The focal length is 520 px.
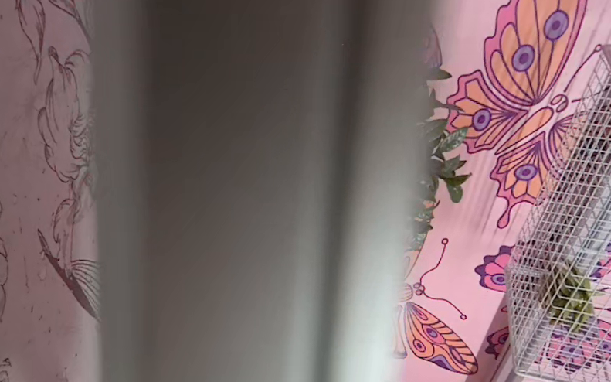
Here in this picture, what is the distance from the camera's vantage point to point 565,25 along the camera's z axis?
55.5 cm

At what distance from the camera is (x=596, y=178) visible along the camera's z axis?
59.9 cm

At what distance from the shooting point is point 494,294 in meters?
0.748

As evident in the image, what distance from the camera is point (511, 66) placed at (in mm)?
582

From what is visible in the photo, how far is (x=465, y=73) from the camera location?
0.592m

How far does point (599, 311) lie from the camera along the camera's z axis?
733mm

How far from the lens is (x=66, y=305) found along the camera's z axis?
262mm

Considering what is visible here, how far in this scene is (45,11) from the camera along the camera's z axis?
21.4 cm
